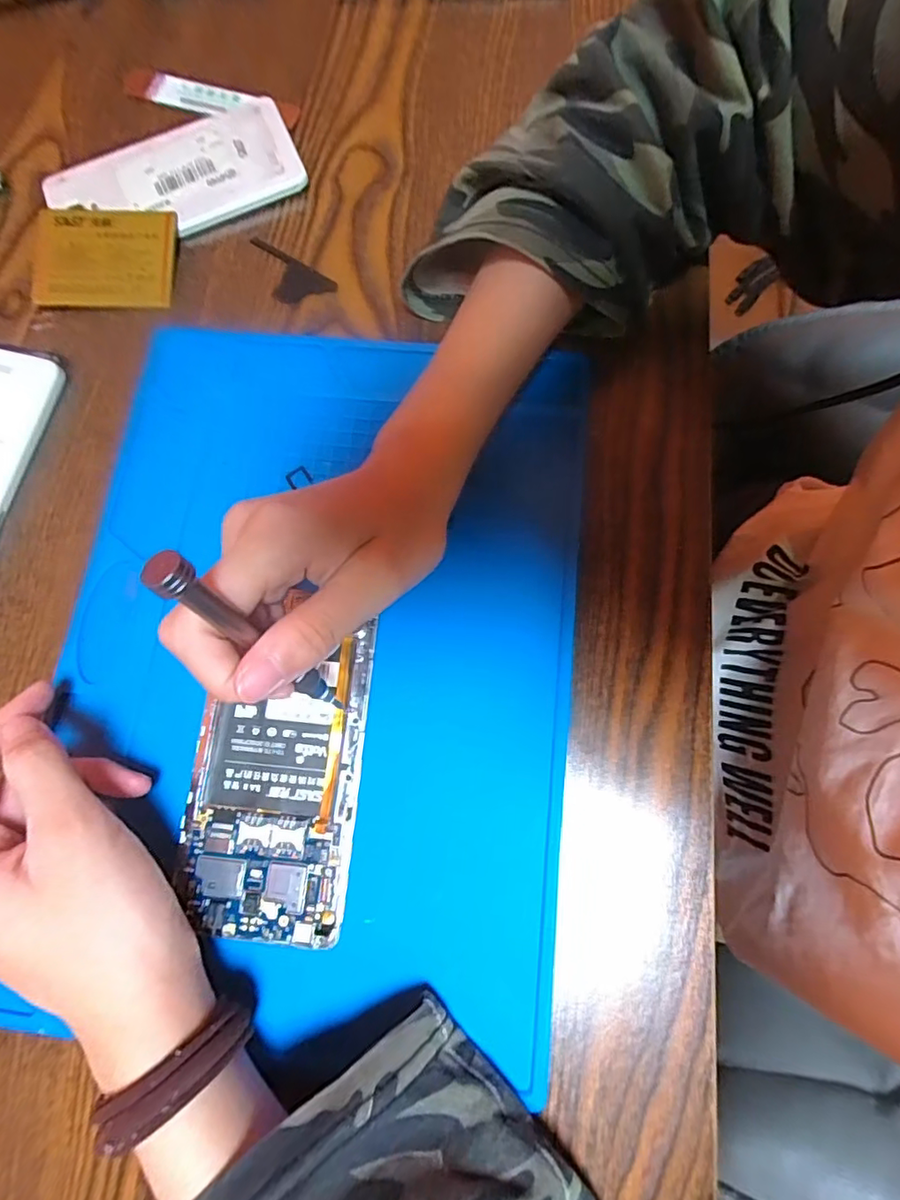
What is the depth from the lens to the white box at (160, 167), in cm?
31.2
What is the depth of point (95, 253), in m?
0.296
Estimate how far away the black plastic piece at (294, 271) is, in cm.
29.7
